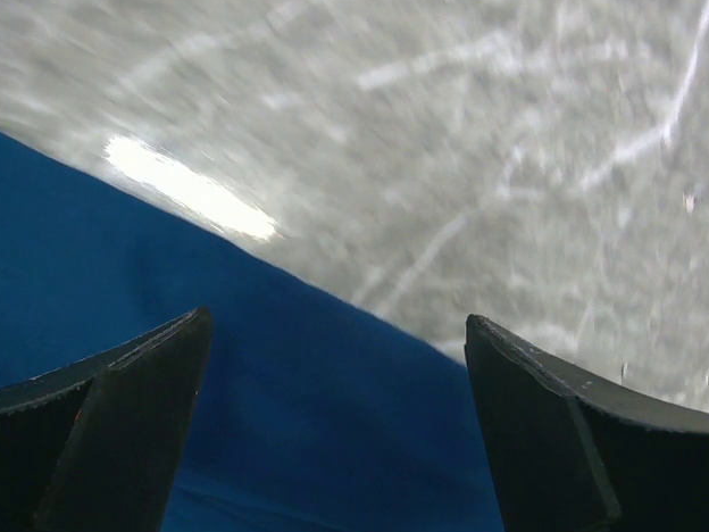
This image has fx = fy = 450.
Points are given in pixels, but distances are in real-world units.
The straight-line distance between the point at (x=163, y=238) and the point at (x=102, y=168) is 0.04 m.
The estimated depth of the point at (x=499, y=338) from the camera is 0.12 m.
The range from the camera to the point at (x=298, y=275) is 0.19 m.
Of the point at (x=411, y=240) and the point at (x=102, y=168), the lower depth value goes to the point at (x=102, y=168).
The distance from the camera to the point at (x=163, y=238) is 0.18 m.
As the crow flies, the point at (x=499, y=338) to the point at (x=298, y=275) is 0.10 m.
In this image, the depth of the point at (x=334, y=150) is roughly 0.20 m.
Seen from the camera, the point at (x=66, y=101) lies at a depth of 0.18 m.
